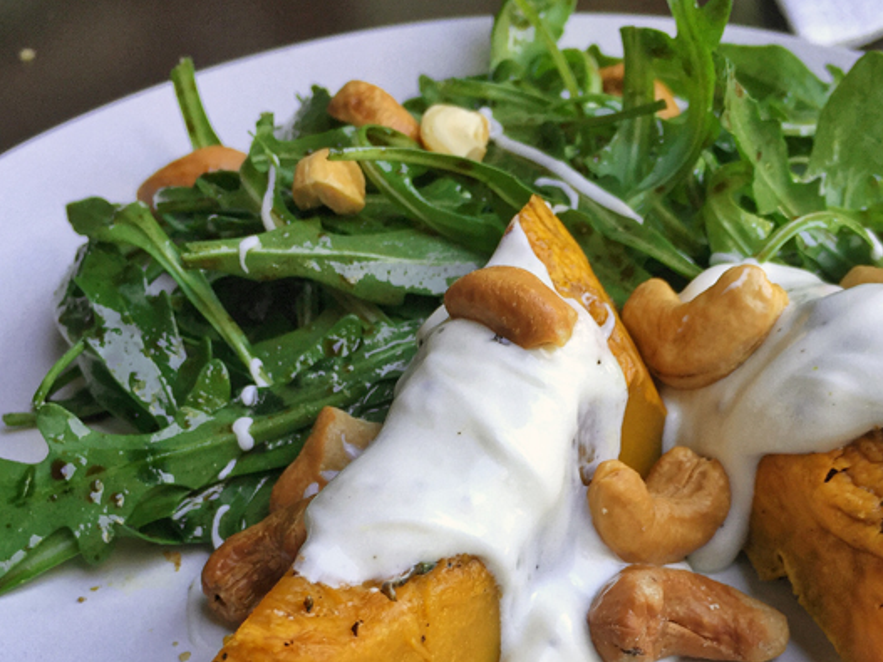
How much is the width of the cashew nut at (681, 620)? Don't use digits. one centimetre
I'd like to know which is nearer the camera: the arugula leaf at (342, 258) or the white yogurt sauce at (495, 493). the white yogurt sauce
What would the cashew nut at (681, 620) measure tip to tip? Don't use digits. three centimetres
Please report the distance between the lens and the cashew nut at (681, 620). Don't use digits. twenty-one centimetres
